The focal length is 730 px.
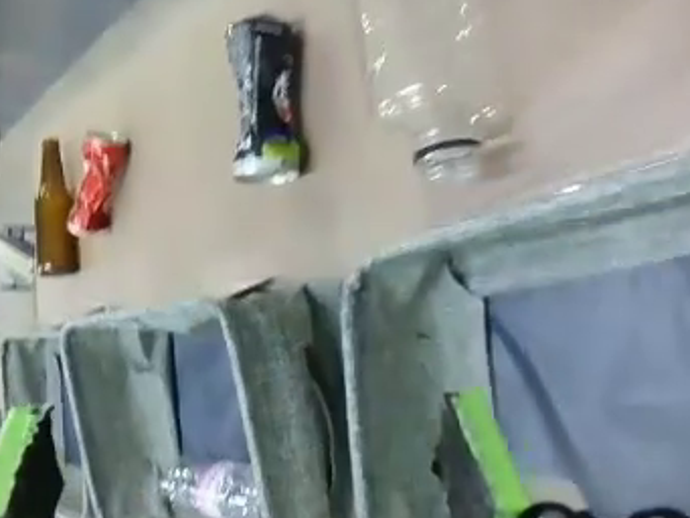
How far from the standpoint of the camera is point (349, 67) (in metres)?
0.545

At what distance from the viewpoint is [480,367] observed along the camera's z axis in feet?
1.449

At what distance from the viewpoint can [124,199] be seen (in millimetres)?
828

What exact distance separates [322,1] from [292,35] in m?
0.042

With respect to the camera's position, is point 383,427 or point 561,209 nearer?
point 561,209

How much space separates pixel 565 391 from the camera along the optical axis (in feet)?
1.319

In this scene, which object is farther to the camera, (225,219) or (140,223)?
(140,223)

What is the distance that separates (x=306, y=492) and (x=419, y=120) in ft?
0.857

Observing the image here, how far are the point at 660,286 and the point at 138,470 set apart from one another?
54.7 cm

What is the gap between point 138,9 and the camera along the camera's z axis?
269.2 centimetres

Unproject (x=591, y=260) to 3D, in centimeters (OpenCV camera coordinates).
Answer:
(13.6, 0.2, 38.7)

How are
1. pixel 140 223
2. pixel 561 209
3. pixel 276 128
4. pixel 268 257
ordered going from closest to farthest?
pixel 561 209 → pixel 276 128 → pixel 268 257 → pixel 140 223

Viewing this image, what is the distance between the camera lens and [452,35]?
0.432 m

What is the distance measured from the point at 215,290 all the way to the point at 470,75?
1.132ft

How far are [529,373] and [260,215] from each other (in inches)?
11.65

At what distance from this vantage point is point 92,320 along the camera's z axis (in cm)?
62.0

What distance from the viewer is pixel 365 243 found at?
532 millimetres

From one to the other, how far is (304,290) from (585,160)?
0.796ft

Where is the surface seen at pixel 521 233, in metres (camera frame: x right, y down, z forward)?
(0.094, -0.012, 0.381)

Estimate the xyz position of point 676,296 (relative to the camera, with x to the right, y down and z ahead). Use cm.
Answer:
(17.2, 2.1, 35.2)

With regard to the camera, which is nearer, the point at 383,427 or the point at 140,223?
the point at 383,427

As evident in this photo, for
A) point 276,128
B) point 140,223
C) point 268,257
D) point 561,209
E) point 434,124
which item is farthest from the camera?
point 140,223

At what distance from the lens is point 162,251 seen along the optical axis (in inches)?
29.90
